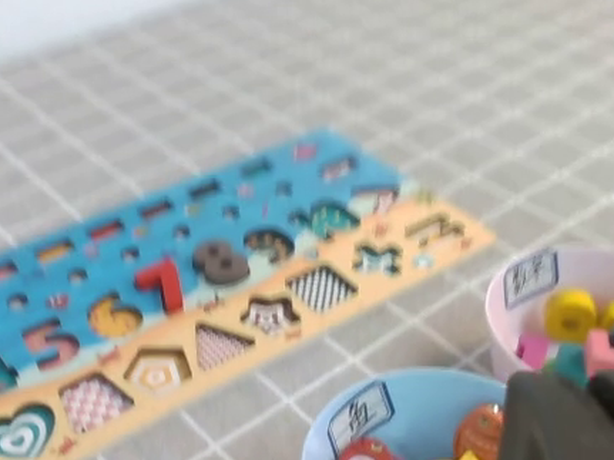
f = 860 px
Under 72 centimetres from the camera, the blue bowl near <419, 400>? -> yes
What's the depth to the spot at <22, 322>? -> approximately 48.8 centimetres
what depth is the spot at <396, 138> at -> approximately 65.4 centimetres
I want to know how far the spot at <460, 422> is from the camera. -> approximately 40.5 centimetres
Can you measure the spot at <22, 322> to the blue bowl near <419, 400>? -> approximately 23.3 centimetres
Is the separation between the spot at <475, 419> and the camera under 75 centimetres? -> yes
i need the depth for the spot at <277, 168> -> approximately 62.1 centimetres
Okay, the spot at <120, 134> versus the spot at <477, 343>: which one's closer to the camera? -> the spot at <477, 343>
